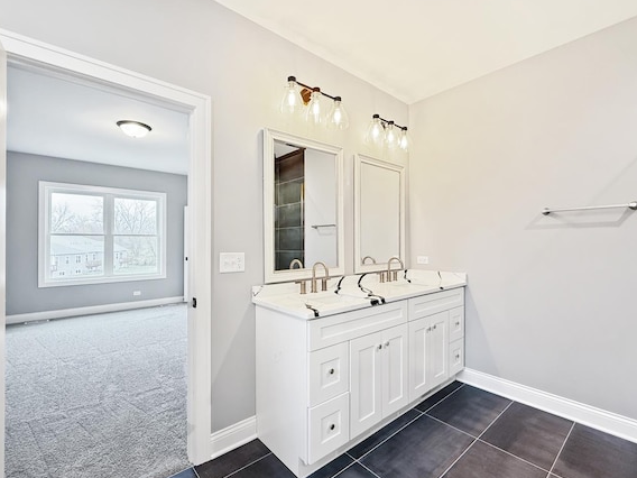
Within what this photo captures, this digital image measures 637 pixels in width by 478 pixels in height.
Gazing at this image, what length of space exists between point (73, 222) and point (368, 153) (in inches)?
200

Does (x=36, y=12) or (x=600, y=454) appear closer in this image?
(x=36, y=12)

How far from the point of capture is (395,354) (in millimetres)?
2061

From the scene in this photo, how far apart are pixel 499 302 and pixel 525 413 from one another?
79cm

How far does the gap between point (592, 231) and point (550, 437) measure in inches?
53.3

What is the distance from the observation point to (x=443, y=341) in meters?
2.53

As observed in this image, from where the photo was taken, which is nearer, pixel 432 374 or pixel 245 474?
pixel 245 474

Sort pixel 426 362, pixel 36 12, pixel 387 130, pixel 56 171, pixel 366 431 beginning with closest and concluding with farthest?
pixel 36 12 < pixel 366 431 < pixel 426 362 < pixel 387 130 < pixel 56 171

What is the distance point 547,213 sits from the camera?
234 cm

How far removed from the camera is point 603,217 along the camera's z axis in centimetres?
212

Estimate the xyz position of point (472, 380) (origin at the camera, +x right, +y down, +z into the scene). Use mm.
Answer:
(1305, 1206, 2709)

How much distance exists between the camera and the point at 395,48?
2.36 metres

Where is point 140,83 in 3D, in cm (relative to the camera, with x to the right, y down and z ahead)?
(-90, -78, 155)

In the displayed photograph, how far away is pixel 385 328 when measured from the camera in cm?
199

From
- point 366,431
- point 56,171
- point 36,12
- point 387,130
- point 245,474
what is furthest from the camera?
point 56,171

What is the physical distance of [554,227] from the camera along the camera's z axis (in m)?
2.32

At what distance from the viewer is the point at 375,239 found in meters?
2.78

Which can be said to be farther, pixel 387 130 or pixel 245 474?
pixel 387 130

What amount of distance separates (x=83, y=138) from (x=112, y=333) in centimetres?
264

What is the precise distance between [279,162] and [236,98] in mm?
468

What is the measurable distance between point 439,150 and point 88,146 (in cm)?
470

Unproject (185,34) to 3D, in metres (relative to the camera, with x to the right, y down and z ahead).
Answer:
(-0.74, -1.14, 1.72)

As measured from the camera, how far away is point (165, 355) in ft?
11.0
